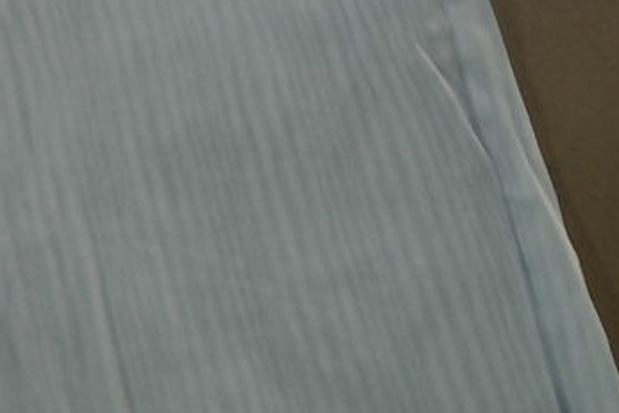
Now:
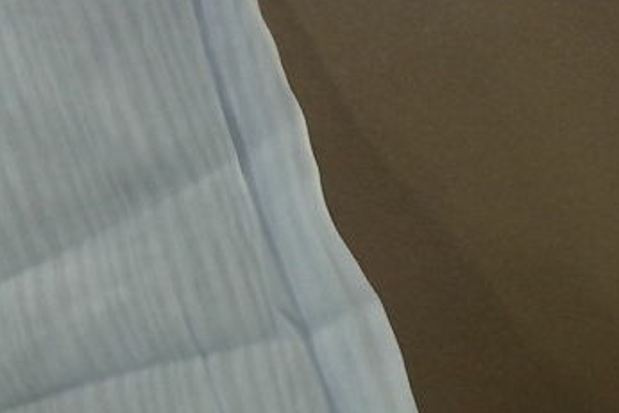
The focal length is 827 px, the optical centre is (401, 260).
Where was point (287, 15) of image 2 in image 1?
[612, 298]
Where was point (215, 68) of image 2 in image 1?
[546, 348]
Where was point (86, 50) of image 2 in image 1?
[421, 319]
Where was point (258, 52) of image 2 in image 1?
[587, 335]
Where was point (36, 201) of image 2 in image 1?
out of view
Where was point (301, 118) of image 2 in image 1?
out of view
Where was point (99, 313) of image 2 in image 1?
out of view
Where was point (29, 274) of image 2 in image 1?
out of view
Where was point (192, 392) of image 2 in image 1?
out of view
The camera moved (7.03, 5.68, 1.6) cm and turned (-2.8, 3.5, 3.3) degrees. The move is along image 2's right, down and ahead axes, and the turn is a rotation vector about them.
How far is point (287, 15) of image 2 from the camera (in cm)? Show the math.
Same point in image 1: (612, 298)
Lens distortion: small
Corrected for the turn = (612, 298) rotated by (2.8, -3.5, -3.3) degrees = (559, 247)
Disparity in x = 559 − 287 = 272 px
Pixels from centre = 559 − 401 = 158 px
Depth = (focal length × move right − pixels from centre × move ahead) / disparity = (827 × 7.03 − 158 × 1.6) / 272 = (5813.81 − 252.8) / 272 = 5561.01 / 272 = 20.4 cm
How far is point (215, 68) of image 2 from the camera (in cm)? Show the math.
Same point in image 1: (546, 348)
Lens distortion: small
Corrected for the turn = (546, 348) rotated by (2.8, -3.5, -3.3) degrees = (498, 300)
Disparity in x = 498 − 215 = 283 px
Pixels from centre = 498 − 401 = 97 px
Depth = (focal length × move right − pixels from centre × move ahead) / disparity = (827 × 7.03 − 97 × 1.6) / 283 = (5813.81 − 155.2) / 283 = 5658.61 / 283 = 20.0 cm
